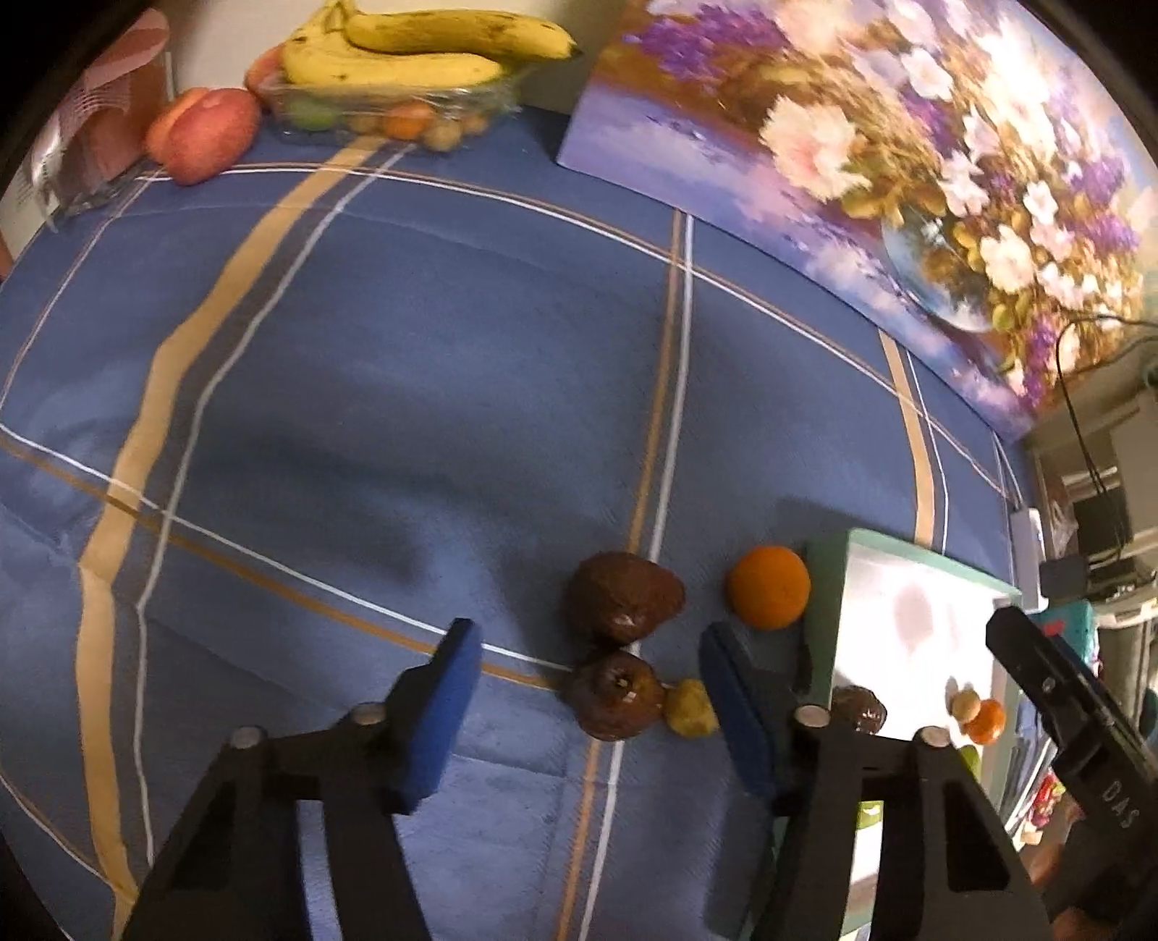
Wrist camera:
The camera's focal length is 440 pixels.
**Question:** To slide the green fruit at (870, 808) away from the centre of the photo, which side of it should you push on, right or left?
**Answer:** left

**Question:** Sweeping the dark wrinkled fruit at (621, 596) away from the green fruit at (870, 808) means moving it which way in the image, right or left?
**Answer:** left

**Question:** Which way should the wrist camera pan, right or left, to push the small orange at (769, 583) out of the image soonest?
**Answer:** left

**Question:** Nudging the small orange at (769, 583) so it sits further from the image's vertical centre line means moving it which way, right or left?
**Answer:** right

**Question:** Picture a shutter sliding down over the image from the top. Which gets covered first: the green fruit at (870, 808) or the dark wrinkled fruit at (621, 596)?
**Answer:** the dark wrinkled fruit

